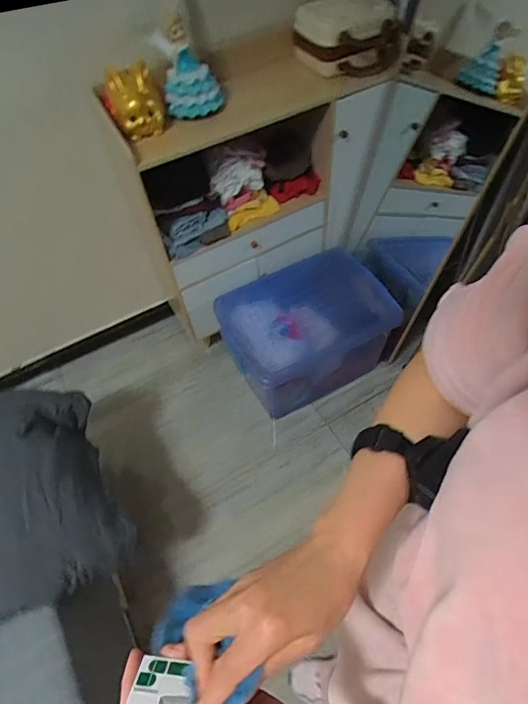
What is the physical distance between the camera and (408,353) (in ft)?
5.090

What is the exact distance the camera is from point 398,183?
1.481 meters

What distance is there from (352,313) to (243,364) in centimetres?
40.5

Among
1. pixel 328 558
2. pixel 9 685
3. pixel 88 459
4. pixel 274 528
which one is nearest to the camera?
pixel 328 558

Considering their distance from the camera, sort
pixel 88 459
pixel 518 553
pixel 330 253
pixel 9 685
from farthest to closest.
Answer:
pixel 330 253
pixel 88 459
pixel 9 685
pixel 518 553

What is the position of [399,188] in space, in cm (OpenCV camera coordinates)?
(48.9, -59.1, 149.6)

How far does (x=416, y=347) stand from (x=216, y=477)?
865 mm

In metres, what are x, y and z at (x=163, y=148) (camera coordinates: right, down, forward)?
(-0.263, -0.529, 1.075)

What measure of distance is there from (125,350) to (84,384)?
0.726 feet

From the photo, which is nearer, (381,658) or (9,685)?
(381,658)

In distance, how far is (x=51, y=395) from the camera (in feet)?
3.486

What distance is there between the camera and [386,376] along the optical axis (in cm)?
156.6

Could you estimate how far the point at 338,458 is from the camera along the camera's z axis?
138.8 centimetres

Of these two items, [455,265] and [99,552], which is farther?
[455,265]

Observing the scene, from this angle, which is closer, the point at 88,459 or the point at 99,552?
the point at 99,552

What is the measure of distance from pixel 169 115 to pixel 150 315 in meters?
0.812

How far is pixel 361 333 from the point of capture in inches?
53.78

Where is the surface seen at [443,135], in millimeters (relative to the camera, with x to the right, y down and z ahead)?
(626, -756, 1439)

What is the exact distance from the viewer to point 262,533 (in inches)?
49.78

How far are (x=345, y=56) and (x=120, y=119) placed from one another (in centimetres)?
58.5

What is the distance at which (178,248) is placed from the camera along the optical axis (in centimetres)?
123.4

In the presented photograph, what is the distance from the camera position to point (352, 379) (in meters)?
1.536

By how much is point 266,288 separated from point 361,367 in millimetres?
448
